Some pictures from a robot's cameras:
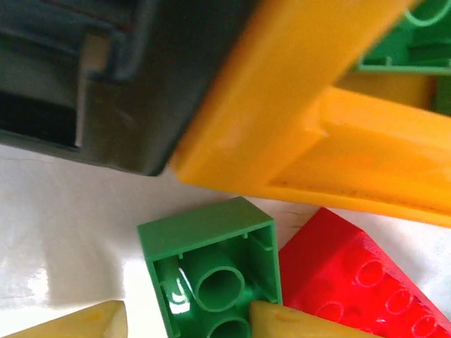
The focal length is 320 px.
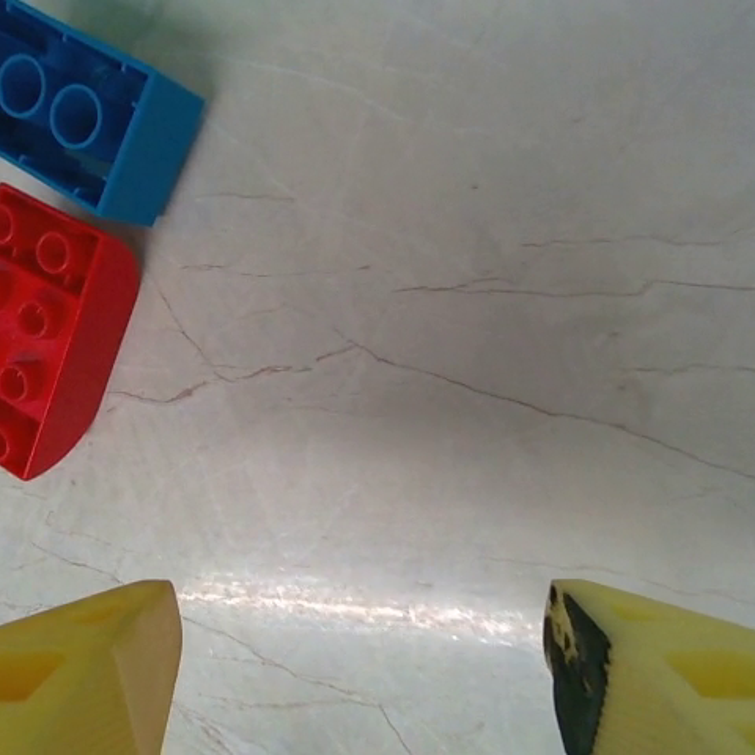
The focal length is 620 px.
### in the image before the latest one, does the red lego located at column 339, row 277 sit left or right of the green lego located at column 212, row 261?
Right.

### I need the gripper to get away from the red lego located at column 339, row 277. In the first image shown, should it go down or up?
Down.

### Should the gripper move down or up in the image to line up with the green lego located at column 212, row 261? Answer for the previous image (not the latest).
Up.

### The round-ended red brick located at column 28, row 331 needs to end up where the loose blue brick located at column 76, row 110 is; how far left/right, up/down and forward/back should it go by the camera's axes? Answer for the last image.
Right 1.4 centimetres; up 4.7 centimetres; back 0.7 centimetres.

